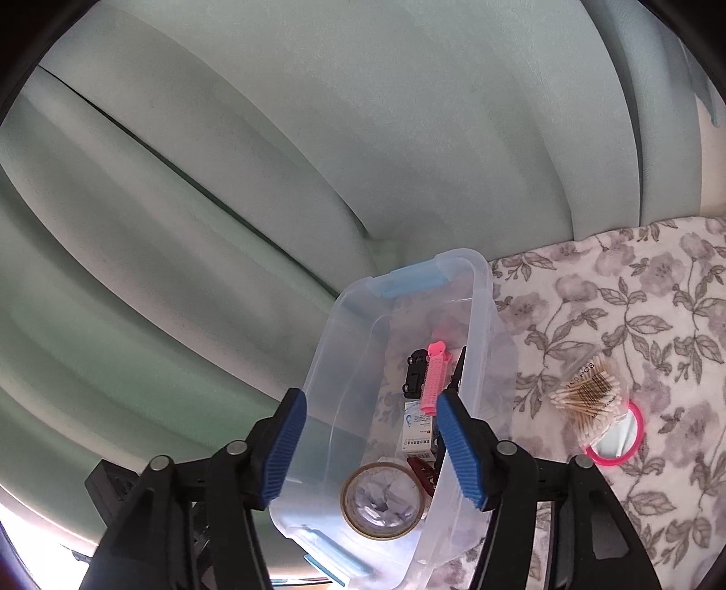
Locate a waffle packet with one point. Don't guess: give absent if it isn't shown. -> absent
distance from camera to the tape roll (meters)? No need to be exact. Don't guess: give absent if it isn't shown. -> 0.27
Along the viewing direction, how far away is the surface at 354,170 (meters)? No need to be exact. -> 0.28
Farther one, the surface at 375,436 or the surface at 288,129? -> surface at 375,436
